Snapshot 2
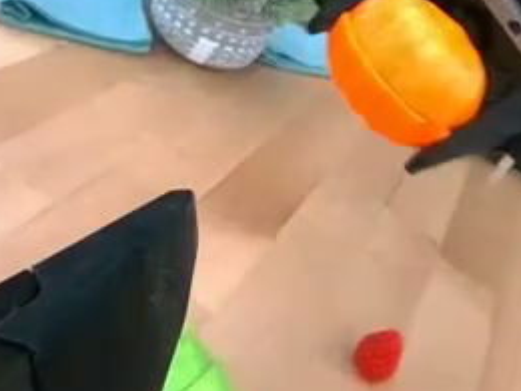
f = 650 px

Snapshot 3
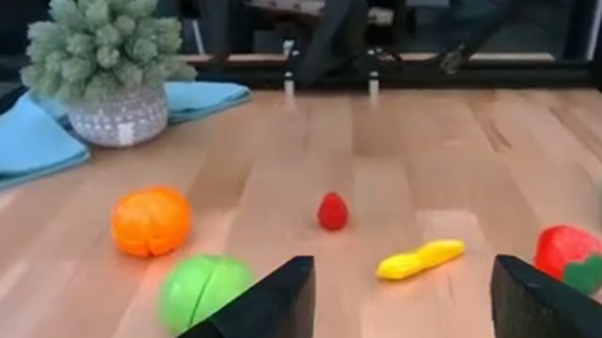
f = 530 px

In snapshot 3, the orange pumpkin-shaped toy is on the left.
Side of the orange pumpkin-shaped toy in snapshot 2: right.
